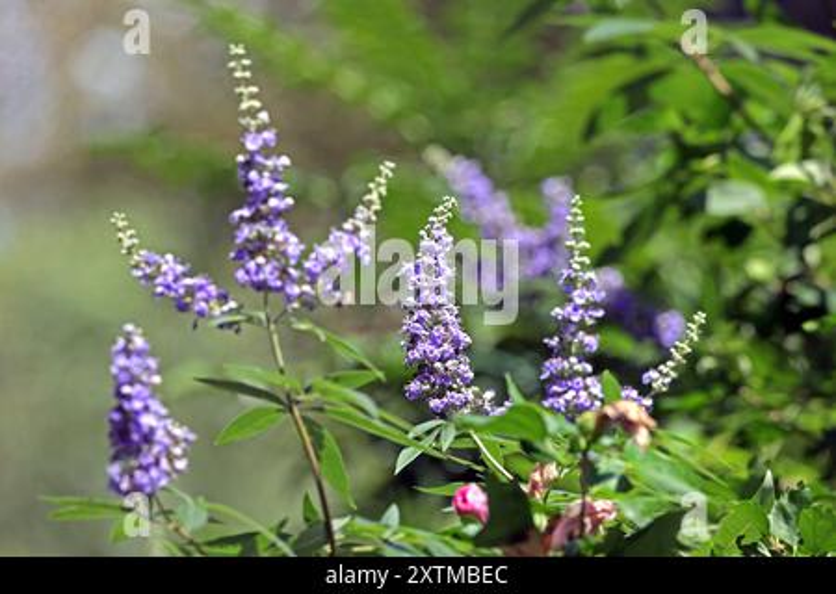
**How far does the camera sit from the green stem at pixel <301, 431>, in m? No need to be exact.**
Estimated at 1.6 metres.

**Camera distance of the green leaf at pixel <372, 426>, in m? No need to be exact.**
Close to 1.5 metres.

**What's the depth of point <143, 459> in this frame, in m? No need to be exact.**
1.5 metres or so.

